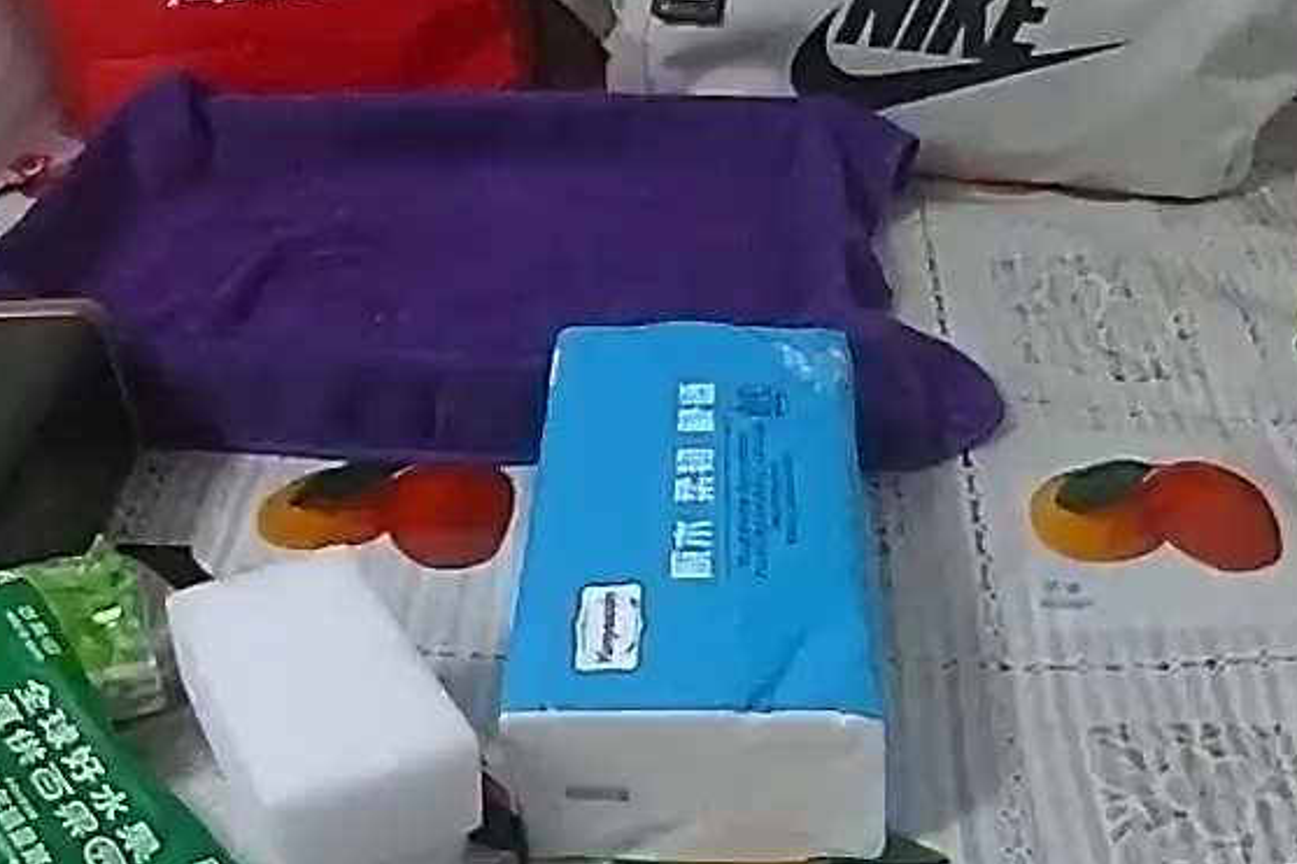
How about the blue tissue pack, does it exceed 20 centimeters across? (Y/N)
N.

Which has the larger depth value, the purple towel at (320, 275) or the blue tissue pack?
The purple towel.

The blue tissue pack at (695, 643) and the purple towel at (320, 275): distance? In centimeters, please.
30.2 centimeters.

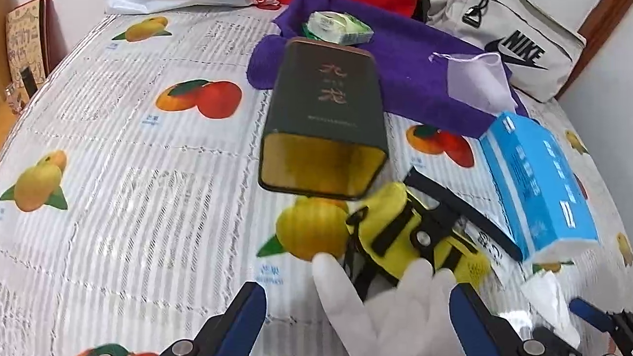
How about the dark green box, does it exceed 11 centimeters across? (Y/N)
N.

